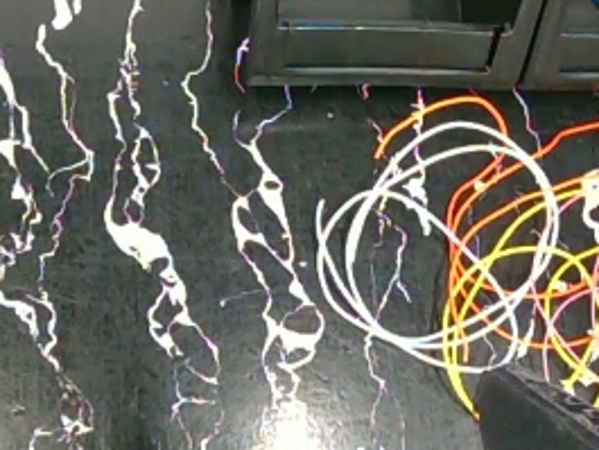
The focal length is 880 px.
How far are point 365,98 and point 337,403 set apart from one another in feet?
0.46

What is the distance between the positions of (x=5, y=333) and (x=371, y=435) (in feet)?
0.52

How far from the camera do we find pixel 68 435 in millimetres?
348

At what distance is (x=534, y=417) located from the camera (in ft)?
0.42

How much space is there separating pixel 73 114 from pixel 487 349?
0.684 feet

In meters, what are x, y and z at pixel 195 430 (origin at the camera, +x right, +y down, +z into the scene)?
(-0.043, 0.085, 0.358)

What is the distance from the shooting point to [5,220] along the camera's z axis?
1.195 ft

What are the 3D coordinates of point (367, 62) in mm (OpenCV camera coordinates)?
(28, -68, 378)

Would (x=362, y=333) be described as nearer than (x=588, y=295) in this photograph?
Yes

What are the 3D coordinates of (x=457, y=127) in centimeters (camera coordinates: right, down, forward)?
(7.2, -4.4, 41.6)

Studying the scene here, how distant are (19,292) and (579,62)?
260 mm

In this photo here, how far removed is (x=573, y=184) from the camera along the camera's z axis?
0.42 metres

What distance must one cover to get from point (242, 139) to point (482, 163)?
0.11 metres

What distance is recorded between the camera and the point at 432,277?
396 mm

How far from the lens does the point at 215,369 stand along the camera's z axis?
0.37 meters

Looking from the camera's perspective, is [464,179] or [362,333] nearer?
[362,333]

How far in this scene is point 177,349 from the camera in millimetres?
365

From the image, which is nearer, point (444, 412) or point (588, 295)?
point (444, 412)

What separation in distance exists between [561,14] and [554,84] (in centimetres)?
3.4

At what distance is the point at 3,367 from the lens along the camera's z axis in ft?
1.15

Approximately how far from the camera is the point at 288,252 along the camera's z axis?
385 mm
